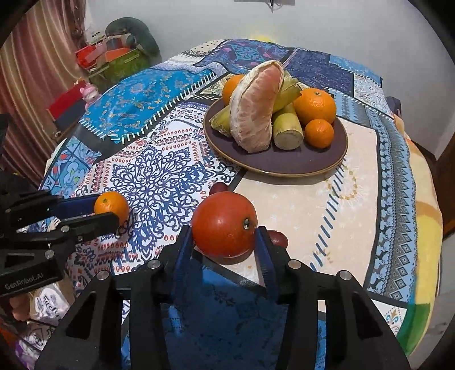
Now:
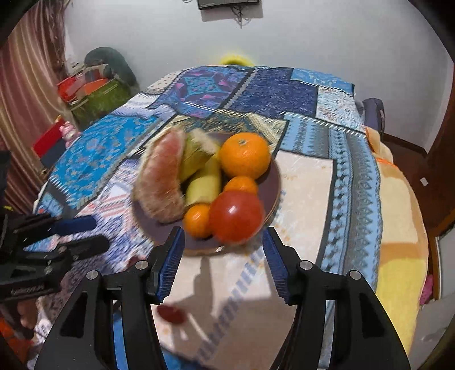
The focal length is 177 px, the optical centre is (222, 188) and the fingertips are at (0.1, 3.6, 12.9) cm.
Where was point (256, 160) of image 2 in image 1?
[329, 110]
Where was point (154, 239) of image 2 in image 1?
[243, 165]
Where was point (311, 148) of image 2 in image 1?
[356, 118]
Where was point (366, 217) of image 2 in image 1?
[404, 176]
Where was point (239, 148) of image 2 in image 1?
[315, 97]
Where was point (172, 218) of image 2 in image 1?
[256, 148]
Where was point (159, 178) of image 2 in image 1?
[259, 100]
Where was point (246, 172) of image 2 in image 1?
[323, 117]
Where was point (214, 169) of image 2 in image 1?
[293, 112]
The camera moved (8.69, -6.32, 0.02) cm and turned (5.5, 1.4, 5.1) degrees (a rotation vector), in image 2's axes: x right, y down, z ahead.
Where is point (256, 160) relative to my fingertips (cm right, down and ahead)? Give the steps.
In image 1: (329, 110)
Lens distortion: too large to triangulate
Estimated depth ≈ 19.2 cm
Right of the camera = (x - centre x) · depth / focal length = (256 - 222) · 19.2 / 177 = 3.7 cm
Down from the camera = (y - centre y) · depth / focal length = (160 - 188) · 19.2 / 177 = -3.0 cm
Offset = (right, down, depth) - fingertips = (3.7, -3.0, 19.2) - (0.1, 3.6, 12.9) = (3.6, -6.6, 6.3) cm
Would the fingertips close on that exact spot? no
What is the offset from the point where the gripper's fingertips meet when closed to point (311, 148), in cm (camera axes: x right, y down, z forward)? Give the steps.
In image 1: (356, 118)
Lens distortion: too large to triangulate
Estimated depth ≈ 25.6 cm
Right of the camera ≈ 14.5 cm
Down from the camera ≈ -6.4 cm
Offset = (right, down, depth) - fingertips = (14.5, -6.4, 25.6) - (0.1, 3.6, 12.9) = (14.4, -10.0, 12.7) cm
Would the fingertips close on that exact spot? no
